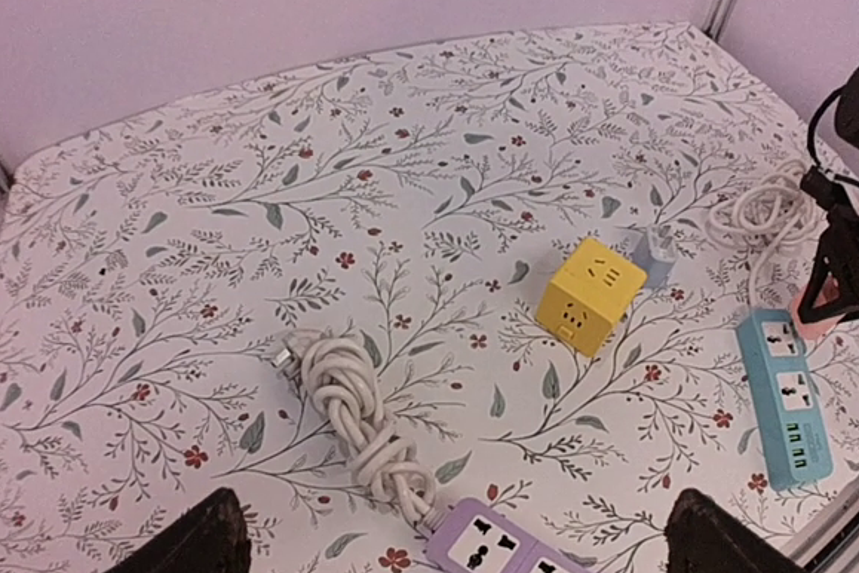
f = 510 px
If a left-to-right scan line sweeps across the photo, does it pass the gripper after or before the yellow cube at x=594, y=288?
before

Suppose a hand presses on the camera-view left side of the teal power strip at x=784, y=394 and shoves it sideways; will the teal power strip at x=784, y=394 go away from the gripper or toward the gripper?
away from the gripper

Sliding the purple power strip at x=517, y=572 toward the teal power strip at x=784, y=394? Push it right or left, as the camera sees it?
right

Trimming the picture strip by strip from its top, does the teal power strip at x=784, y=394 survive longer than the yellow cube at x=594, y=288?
yes

